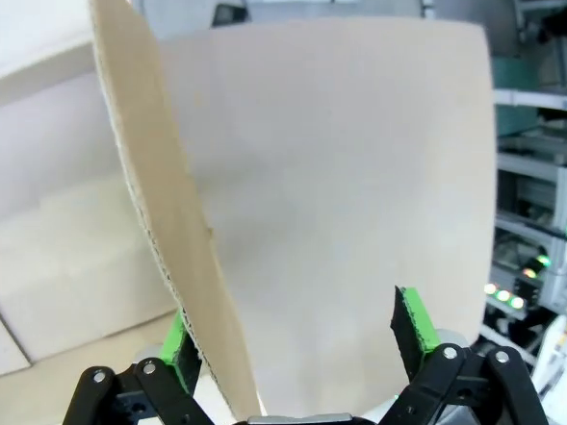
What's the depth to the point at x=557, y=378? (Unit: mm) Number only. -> 1127
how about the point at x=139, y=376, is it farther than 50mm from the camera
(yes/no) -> Yes
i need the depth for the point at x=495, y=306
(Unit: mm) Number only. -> 1731
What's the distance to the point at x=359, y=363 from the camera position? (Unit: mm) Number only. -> 470
